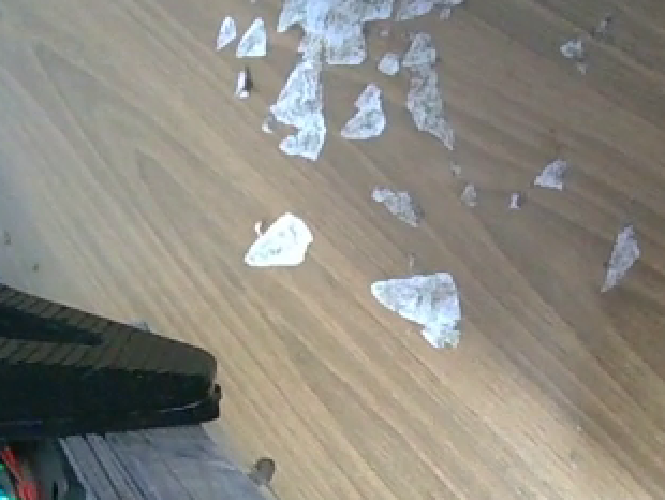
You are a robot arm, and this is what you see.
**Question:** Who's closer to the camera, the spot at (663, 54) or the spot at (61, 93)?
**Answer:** the spot at (663, 54)

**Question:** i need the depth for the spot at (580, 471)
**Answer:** 16.7cm

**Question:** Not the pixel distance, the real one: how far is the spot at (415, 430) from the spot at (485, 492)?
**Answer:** 2.7cm

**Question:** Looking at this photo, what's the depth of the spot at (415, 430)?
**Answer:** 20.9cm

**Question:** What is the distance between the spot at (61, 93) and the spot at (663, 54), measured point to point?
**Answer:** 31.1cm

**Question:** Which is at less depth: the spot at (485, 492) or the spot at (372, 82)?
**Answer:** the spot at (485, 492)

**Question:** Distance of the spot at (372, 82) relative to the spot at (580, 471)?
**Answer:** 11.3cm

